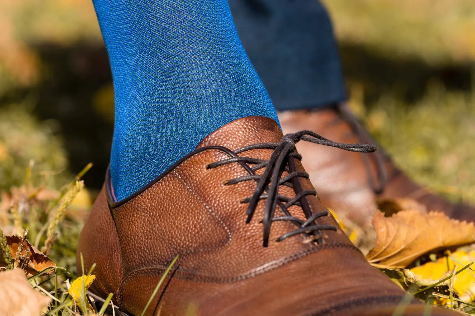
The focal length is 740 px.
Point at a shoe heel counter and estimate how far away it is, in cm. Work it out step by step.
Location: (101, 249)
Edges: (102, 186), (105, 295)
Size in pixels = sqrt((105 - 102)^2 + (295 - 186)^2) = 109 px
Real size: about 6.4 cm
Depth = focal length * real size / size in pixels = 740 * 6.4 / 109 = 43.4 cm
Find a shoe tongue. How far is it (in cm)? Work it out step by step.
Location: (243, 133)
Edges: (198, 144), (280, 127)
Size in pixels = sqrt((280 - 198)^2 + (144 - 127)^2) = 84 px
Real size: about 4.5 cm
Depth = focal length * real size / size in pixels = 740 * 4.5 / 84 = 39.6 cm
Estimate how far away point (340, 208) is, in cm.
58.0
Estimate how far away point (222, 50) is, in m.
0.415
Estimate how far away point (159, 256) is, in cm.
39.1
